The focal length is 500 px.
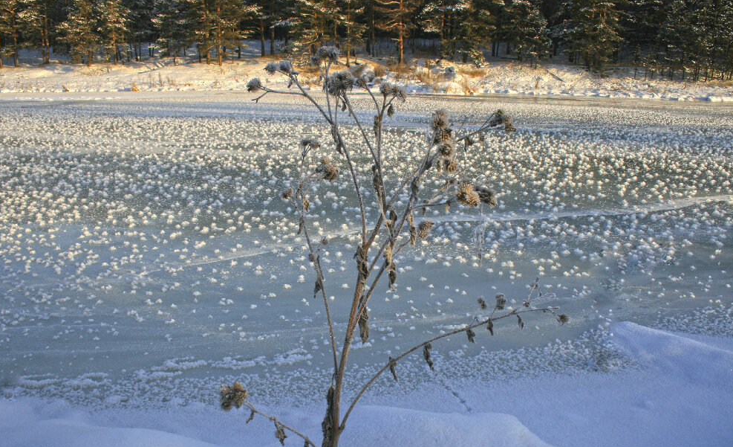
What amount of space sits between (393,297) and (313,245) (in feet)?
4.24

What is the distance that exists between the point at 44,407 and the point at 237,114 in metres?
15.1

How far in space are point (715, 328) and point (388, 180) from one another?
579 centimetres

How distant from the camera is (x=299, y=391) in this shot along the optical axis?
3.54 meters

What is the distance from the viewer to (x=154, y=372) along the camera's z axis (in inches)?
147

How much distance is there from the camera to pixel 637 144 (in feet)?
41.8

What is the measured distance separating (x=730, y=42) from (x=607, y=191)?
105 feet

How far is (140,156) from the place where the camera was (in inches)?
419

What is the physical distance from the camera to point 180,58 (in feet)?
143

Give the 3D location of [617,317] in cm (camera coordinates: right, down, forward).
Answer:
(230, 86, 457)

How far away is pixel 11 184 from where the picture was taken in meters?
8.47

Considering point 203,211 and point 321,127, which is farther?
point 321,127

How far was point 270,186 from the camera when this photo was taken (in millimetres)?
8489

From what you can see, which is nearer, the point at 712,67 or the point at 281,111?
the point at 281,111

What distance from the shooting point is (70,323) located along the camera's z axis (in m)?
4.33

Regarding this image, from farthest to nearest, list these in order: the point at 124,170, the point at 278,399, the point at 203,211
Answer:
the point at 124,170, the point at 203,211, the point at 278,399

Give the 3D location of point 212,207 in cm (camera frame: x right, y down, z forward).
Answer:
(-229, -23, 740)

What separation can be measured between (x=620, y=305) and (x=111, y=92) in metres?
30.1

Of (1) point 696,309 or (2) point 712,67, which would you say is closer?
(1) point 696,309

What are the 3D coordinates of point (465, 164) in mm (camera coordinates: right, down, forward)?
(1980, -1177, 10022)

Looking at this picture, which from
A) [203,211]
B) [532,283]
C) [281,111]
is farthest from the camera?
[281,111]

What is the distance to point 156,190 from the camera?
8.30 metres

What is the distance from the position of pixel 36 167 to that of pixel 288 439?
9.23 meters
